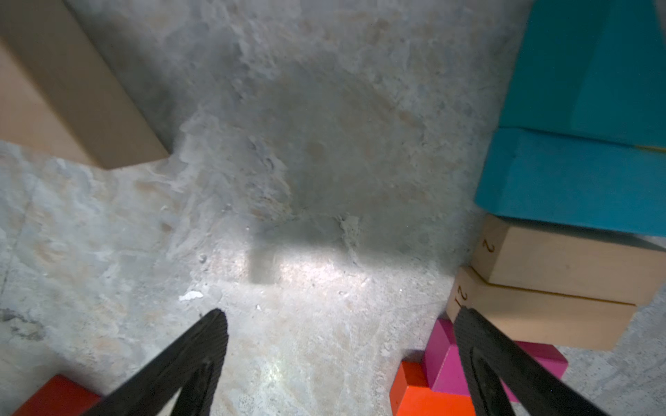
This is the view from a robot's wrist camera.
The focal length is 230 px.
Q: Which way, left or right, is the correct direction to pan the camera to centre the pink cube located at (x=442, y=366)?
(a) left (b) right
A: b
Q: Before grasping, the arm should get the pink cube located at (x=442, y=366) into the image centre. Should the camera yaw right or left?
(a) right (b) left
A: a
